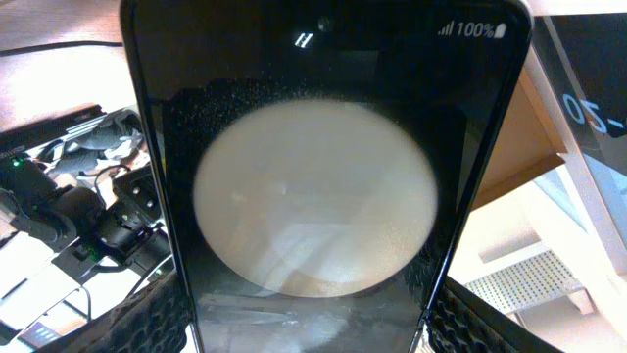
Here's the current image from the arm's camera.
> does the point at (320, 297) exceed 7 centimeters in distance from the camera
Yes.
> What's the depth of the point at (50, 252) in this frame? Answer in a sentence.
From the lens, the point at (50, 252) is about 44.5 centimeters away.
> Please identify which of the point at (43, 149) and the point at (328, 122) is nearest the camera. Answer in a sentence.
Of the point at (43, 149) and the point at (328, 122), the one in front from the camera's view is the point at (328, 122).
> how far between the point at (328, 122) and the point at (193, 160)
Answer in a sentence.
The point at (328, 122) and the point at (193, 160) are 3.2 centimeters apart.
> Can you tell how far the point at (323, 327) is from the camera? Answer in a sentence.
Relative to the camera, the point at (323, 327) sits at a depth of 9.6 centimeters.
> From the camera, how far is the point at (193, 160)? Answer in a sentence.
Looking through the camera, the point at (193, 160) is about 7.2 centimeters away.
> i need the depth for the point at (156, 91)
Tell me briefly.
The depth of the point at (156, 91) is 6.4 centimeters.
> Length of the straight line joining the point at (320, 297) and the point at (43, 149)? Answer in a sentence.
The Euclidean distance from the point at (320, 297) to the point at (43, 149) measures 56.9 centimeters.
